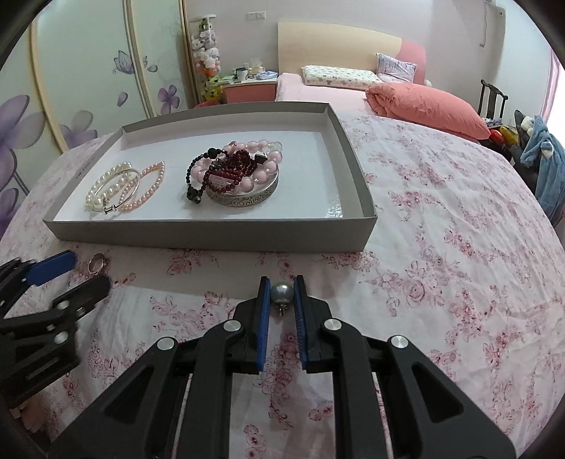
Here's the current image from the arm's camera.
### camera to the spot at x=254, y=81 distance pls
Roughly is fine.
I'd say 152 cm.

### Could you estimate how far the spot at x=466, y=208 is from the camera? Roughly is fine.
Approximately 17 cm.

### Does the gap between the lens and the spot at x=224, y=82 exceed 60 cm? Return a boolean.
true

